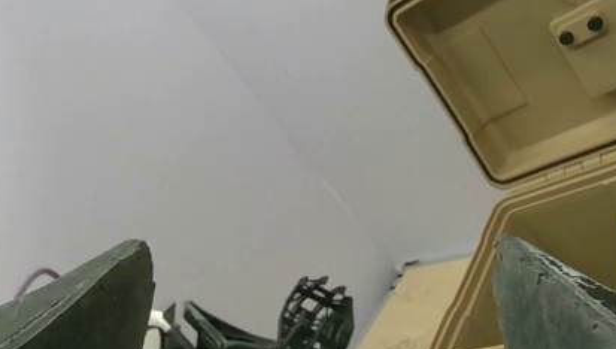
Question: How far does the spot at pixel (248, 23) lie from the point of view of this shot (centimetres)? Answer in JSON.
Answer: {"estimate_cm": 100.7}

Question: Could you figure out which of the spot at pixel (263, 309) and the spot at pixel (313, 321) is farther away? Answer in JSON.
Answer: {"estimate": "spot at pixel (263, 309)"}

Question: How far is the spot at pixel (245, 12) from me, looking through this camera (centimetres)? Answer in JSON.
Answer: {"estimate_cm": 99.5}

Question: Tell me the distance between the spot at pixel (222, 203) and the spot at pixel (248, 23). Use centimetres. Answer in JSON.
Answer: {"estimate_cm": 28.3}

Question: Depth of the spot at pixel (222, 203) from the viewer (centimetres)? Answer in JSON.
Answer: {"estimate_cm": 101.9}

